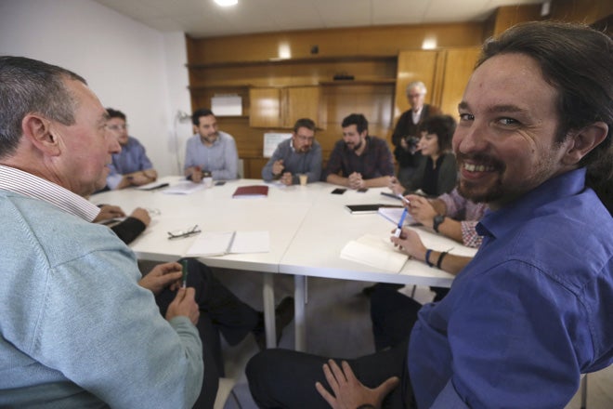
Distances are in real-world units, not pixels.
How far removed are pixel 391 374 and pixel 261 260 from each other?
1.92 ft

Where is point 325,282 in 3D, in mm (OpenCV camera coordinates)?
(161, 654, 2289)

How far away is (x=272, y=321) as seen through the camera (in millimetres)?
1279

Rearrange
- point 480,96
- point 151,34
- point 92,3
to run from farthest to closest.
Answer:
point 151,34, point 92,3, point 480,96

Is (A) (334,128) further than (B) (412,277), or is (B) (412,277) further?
(A) (334,128)

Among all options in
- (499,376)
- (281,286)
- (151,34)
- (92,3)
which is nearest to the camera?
(499,376)

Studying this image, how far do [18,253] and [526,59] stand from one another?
1.06 meters

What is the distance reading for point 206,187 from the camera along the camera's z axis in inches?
92.4

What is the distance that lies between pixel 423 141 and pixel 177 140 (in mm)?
4461

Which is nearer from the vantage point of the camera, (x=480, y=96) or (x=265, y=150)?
(x=480, y=96)

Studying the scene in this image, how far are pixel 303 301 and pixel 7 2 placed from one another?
397 centimetres

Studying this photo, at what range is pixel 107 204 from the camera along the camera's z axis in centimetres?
171

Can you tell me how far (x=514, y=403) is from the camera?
436 millimetres

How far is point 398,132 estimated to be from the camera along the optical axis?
146 inches

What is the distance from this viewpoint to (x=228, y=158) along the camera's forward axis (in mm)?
2961

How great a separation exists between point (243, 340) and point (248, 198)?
37.1 inches

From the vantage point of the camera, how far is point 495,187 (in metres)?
0.65

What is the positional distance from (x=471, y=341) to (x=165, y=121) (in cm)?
544

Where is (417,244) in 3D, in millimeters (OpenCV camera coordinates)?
(431, 153, 1053)

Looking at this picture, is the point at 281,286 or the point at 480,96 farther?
the point at 281,286

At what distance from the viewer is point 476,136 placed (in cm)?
65

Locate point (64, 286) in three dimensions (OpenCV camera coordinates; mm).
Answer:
(-415, 141, 465)

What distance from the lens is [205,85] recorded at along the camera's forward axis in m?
4.84
